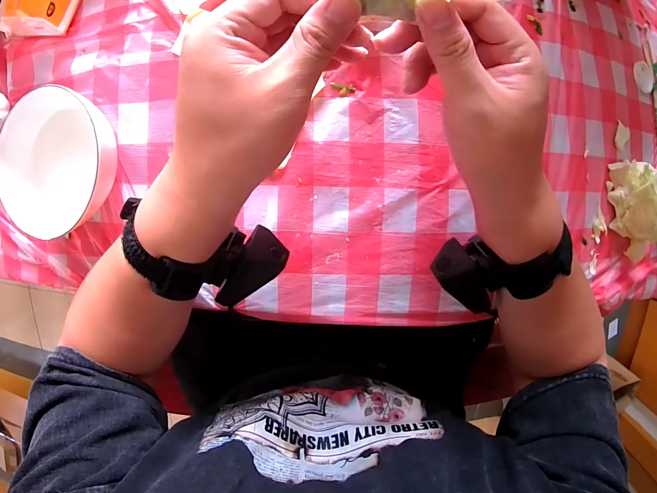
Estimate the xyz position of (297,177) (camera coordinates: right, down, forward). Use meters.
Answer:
(-0.025, -0.056, 0.288)

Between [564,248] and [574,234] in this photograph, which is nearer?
[564,248]

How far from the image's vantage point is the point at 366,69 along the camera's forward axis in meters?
0.269

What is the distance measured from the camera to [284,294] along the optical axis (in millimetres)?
313

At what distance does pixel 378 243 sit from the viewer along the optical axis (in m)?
0.307

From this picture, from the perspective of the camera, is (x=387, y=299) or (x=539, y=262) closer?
(x=539, y=262)

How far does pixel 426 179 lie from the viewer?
293 millimetres

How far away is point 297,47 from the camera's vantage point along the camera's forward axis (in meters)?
0.146

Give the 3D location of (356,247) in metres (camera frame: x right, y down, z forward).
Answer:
(0.024, 0.001, 0.307)

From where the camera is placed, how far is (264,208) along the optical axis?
0.970 feet

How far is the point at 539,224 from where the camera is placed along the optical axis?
7.77 inches

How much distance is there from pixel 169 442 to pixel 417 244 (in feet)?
0.890

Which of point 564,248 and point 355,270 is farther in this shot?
point 355,270

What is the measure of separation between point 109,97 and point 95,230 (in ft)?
0.421

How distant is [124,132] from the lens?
270 millimetres

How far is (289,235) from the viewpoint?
302 millimetres

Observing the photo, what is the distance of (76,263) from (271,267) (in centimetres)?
22.0

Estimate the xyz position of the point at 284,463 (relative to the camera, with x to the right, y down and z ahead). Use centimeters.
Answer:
(-3.0, 17.4, 24.8)

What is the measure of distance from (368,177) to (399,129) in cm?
4.9

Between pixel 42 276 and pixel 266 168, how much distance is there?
314mm

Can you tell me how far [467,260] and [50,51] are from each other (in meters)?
0.426
